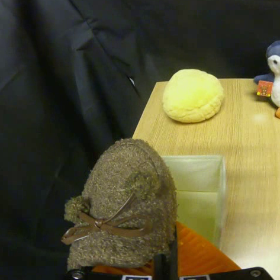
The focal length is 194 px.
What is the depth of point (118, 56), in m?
0.794
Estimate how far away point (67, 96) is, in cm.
73.0
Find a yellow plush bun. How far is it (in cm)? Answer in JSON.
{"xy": [192, 95], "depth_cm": 45.7}
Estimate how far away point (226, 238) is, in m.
0.330
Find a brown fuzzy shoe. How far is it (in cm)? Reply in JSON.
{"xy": [124, 207], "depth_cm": 11.2}
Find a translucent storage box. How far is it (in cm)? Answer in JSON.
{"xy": [205, 185], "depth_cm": 35.4}
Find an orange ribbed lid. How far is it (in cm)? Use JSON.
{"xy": [204, 257], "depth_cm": 9.1}
